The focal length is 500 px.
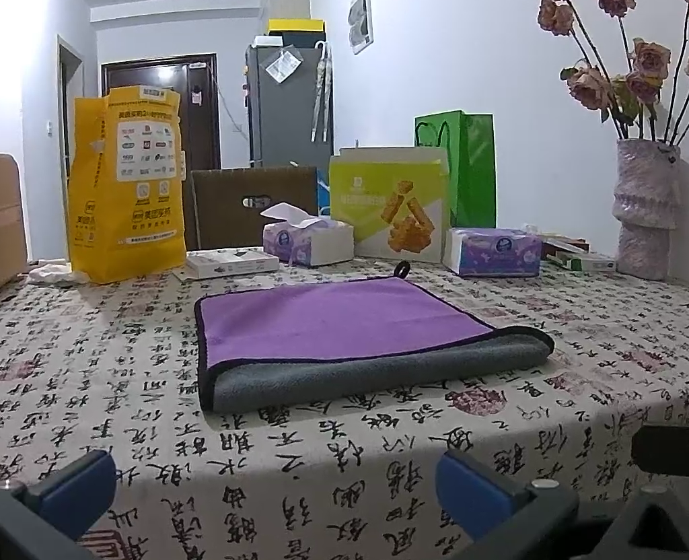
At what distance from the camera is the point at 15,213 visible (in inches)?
30.37

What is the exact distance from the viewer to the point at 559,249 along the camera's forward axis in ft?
2.921

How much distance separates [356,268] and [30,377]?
1.807 feet

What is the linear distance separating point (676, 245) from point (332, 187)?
674 mm

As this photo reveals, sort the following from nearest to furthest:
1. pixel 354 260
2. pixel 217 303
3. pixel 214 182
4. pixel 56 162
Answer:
1. pixel 217 303
2. pixel 354 260
3. pixel 214 182
4. pixel 56 162

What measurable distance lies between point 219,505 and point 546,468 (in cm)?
22.1

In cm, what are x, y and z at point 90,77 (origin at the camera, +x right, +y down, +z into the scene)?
(-243.9, -209.5, 427.5)

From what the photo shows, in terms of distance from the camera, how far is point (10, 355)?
428 millimetres

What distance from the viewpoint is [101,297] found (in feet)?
2.122

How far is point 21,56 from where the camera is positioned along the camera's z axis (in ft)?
8.035

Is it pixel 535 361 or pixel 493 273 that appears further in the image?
pixel 493 273

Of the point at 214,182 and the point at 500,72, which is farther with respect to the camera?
the point at 214,182

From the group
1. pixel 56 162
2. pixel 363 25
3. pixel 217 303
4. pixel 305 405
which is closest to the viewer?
pixel 305 405

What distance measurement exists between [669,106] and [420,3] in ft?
4.538

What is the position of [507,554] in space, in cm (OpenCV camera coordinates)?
(2.7, 4.2, 6.8)

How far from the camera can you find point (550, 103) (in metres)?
1.203

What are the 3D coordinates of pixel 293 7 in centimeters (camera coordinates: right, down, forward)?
(-35.6, -232.3, 380.7)

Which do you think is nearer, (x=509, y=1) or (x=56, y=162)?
(x=509, y=1)

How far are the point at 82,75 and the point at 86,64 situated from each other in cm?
19.9

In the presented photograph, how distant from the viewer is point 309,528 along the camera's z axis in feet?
0.910

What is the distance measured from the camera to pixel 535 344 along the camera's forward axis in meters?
0.422

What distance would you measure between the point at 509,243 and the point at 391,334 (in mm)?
352

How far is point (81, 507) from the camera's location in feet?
0.337
